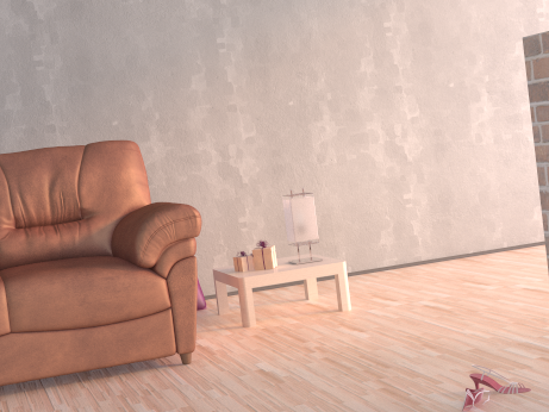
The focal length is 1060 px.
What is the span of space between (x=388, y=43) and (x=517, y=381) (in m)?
3.35

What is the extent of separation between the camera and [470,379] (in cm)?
354

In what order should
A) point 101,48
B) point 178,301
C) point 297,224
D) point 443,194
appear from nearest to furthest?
1. point 178,301
2. point 297,224
3. point 101,48
4. point 443,194

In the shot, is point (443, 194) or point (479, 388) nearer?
point (479, 388)

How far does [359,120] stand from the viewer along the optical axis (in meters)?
6.36

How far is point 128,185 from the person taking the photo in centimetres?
492

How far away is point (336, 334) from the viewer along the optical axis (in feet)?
15.1

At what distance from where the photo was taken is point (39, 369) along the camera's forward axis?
4.12 meters

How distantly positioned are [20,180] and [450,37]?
2988mm

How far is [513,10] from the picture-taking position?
666 centimetres

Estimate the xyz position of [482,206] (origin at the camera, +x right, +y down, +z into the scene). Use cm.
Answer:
(130, 0, 662)

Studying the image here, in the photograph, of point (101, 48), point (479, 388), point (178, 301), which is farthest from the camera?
point (101, 48)

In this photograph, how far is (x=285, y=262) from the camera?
17.7 feet

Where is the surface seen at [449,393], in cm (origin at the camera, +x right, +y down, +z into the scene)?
(56, 60, 339)

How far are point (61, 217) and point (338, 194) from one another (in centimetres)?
203

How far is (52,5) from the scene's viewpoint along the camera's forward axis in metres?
5.80

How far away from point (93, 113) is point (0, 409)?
2351 mm

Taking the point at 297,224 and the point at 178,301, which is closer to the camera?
the point at 178,301

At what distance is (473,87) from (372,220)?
1062 mm

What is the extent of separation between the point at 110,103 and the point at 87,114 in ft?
0.47

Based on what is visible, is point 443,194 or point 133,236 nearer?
point 133,236

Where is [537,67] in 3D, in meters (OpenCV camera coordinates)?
(0.68, -0.36, 2.74)

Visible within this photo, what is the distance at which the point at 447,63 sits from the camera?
653 cm
